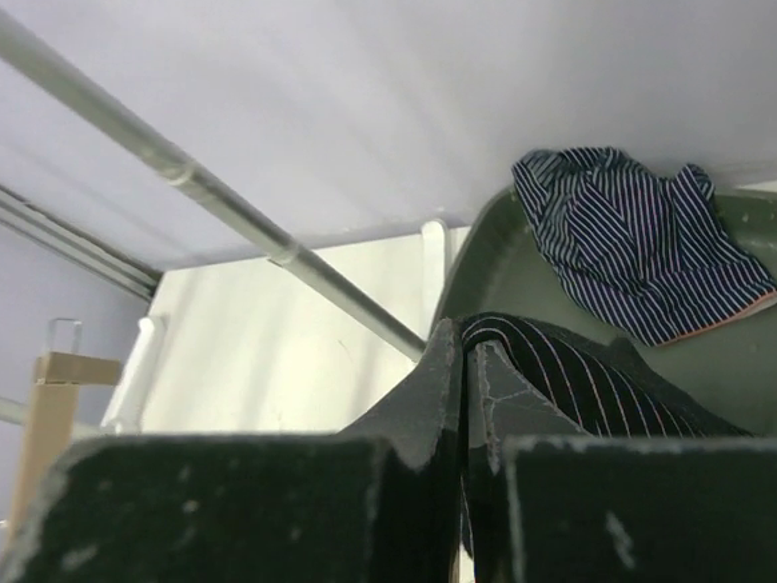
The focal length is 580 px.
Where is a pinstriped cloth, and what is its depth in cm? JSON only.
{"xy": [652, 268], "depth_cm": 56.2}
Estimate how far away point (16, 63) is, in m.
0.29
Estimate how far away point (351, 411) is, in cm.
65.5
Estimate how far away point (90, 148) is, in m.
0.68
